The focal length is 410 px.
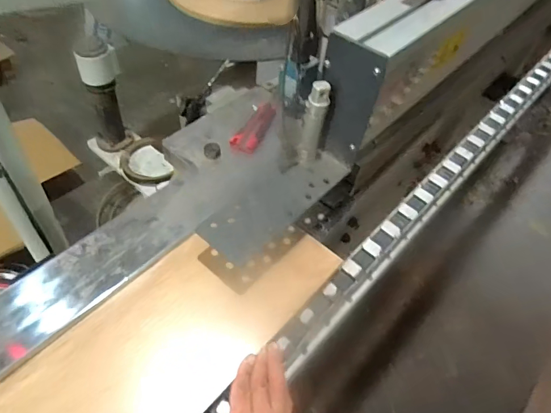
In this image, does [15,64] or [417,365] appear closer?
[417,365]

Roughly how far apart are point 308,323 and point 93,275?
10.81 inches

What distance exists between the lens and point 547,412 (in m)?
1.172

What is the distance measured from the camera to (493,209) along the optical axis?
6.254ft

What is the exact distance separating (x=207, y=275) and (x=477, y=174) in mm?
1734

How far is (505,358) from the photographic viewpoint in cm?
145.9

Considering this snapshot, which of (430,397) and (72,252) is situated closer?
(72,252)

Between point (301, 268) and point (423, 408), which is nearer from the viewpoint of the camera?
point (301, 268)

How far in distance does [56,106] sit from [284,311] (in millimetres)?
2179

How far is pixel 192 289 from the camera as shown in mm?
513

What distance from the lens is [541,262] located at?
1.871 meters

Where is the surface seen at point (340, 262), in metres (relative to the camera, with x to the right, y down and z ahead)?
(0.085, 0.074, 0.546)

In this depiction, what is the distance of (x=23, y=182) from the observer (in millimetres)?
554

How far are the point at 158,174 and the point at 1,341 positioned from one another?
0.662m

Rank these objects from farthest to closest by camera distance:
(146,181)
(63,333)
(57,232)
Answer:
(146,181)
(57,232)
(63,333)

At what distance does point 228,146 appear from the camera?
0.649 m

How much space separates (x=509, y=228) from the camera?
1.907 m

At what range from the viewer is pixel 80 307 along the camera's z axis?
475 millimetres

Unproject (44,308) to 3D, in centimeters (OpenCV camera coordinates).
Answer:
(-27.1, 12.0, 46.8)

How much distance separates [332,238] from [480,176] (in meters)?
1.436

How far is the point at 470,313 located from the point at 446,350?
311mm

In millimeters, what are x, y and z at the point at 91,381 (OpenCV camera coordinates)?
(-200, 190, 436)

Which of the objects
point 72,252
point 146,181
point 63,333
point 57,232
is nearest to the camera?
point 63,333
